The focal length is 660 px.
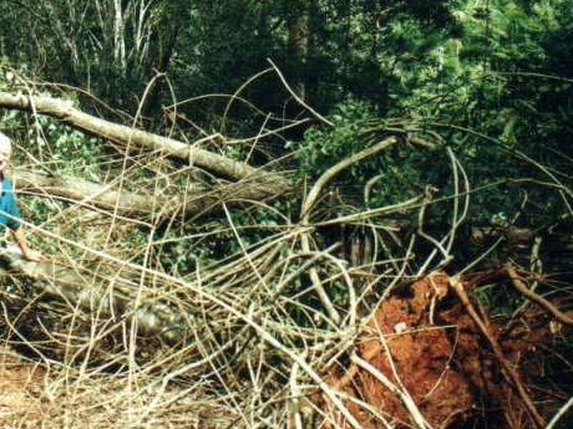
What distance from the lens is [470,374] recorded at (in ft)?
11.8

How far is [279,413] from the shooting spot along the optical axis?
3.56 meters

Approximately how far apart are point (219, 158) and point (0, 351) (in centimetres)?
253

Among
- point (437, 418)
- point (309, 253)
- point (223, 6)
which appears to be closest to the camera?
point (437, 418)

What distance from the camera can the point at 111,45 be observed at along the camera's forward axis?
12.2 meters

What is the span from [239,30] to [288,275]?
7378mm

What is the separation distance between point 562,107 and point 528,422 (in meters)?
2.50

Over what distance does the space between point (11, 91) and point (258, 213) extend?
9.17 ft

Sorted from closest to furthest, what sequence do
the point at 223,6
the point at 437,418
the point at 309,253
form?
the point at 437,418 < the point at 309,253 < the point at 223,6

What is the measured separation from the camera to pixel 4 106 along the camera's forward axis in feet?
20.0

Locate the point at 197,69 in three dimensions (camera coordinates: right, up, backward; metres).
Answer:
(-1.51, 2.46, -11.17)

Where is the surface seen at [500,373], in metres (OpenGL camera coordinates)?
(1.13, -0.85, -3.58)

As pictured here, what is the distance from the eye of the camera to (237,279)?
4.45 metres

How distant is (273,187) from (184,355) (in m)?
1.73

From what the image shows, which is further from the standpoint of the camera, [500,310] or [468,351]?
[500,310]

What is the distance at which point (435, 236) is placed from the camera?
488 centimetres

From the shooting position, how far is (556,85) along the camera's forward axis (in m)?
5.17

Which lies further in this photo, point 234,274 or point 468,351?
point 234,274

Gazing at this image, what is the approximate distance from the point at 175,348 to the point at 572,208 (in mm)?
2832

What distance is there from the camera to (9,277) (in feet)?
17.7

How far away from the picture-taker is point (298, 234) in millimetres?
4505

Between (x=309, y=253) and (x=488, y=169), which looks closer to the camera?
(x=309, y=253)

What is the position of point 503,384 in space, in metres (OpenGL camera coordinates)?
(1.14, -0.90, -3.55)
